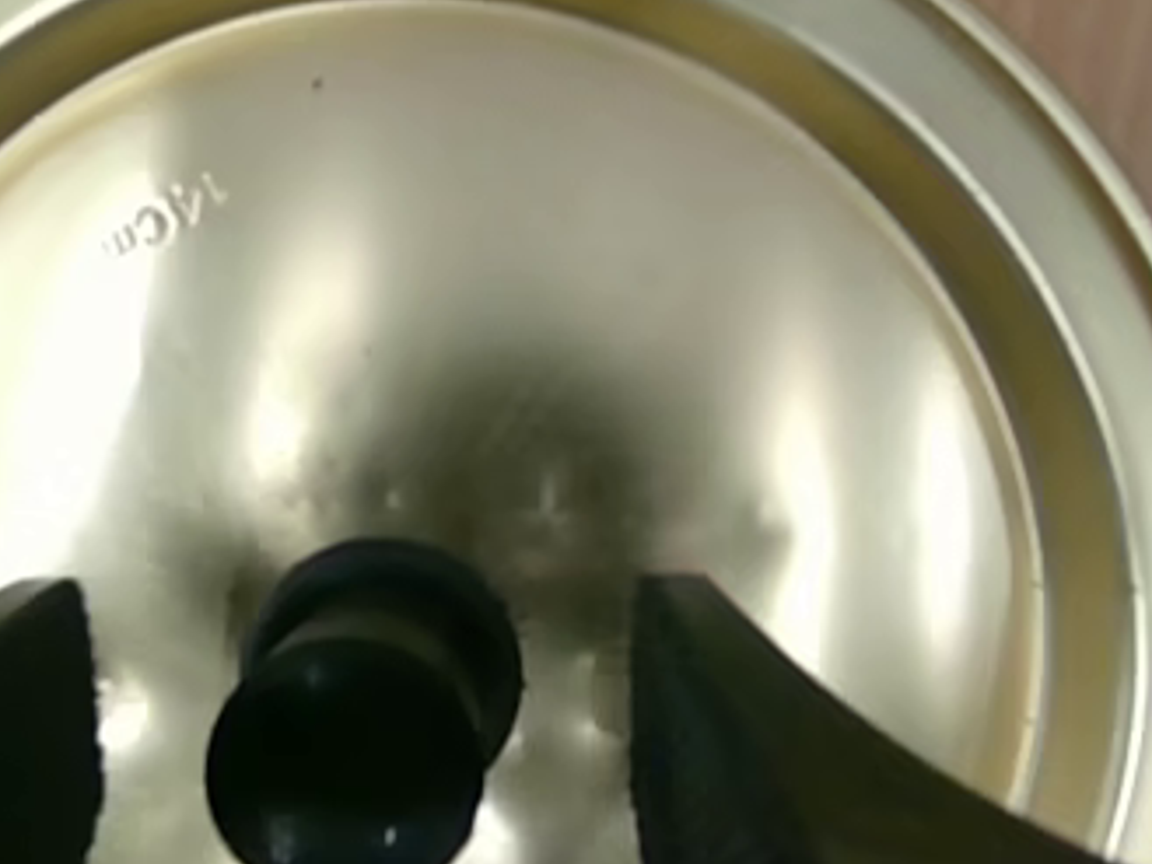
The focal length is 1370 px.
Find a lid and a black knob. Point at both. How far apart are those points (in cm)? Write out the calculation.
Lid: at (502, 187), depth: about 13.9 cm
Black knob: at (362, 729), depth: about 11.2 cm
Gap across the image: about 4.8 cm
Depth gap = 13.9 - 11.2 = 2.7 cm
Straight-line distance = sqrt(gap across the image^2 + depth gap^2) = sqrt(4.8^2 + 2.7^2) = 5.5 cm
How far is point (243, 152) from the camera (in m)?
0.139
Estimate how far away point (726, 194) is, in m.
0.139
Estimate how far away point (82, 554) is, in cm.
13.9
